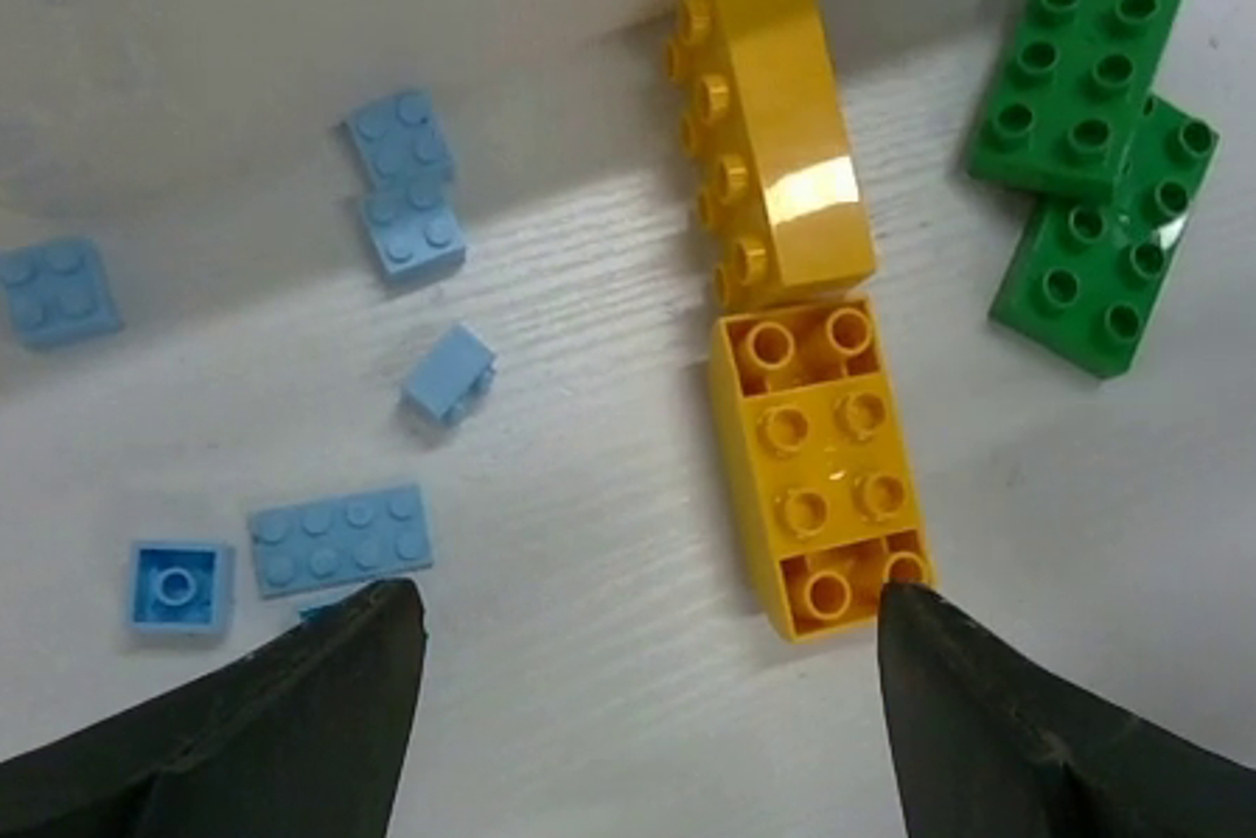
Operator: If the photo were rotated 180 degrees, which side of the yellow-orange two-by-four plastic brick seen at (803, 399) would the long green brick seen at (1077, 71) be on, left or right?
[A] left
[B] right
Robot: [A]
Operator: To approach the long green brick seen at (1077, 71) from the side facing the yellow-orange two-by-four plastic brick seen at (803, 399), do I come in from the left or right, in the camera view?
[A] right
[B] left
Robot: [B]
